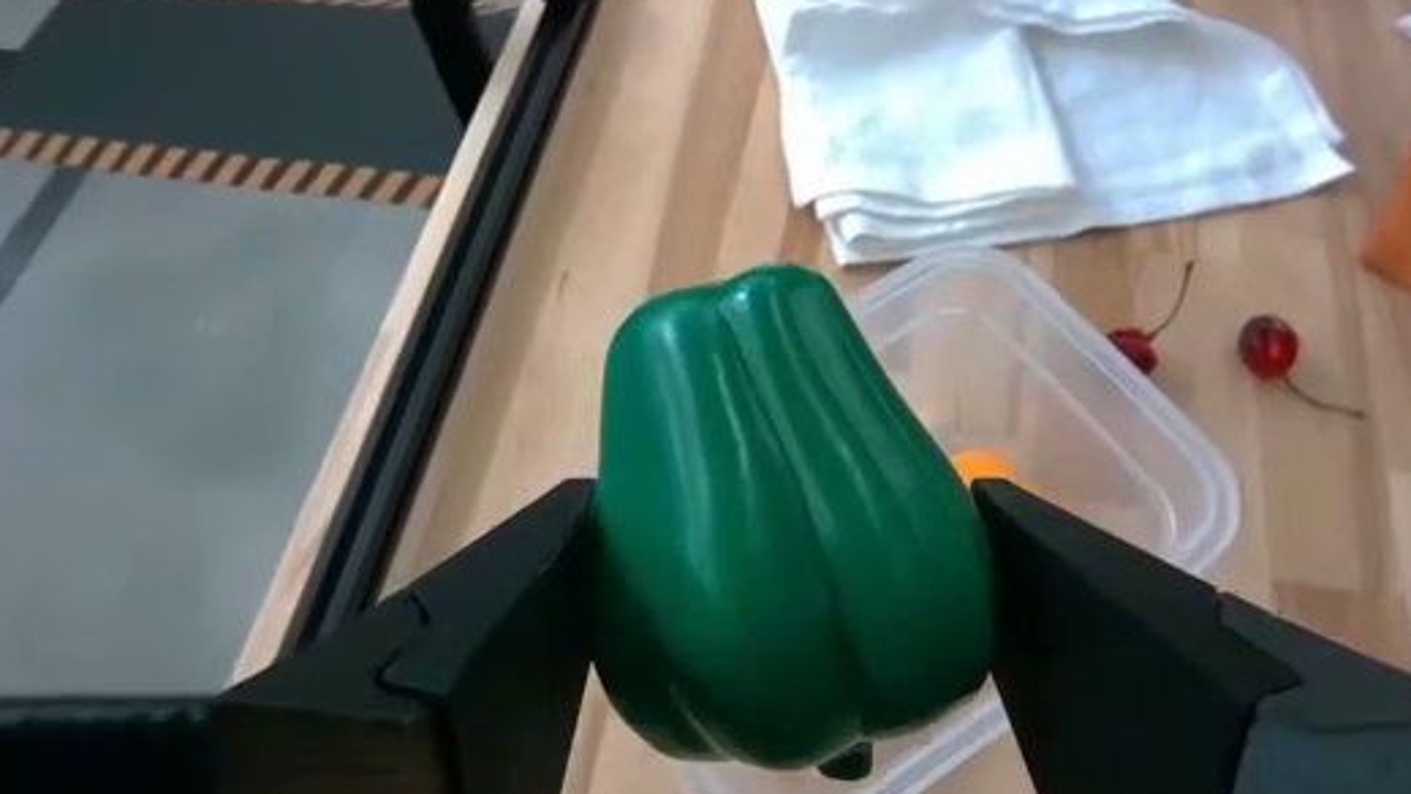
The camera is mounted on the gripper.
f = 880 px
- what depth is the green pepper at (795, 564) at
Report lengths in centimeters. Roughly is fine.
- 8 cm.
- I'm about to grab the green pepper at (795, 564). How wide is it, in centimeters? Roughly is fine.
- 4 cm.
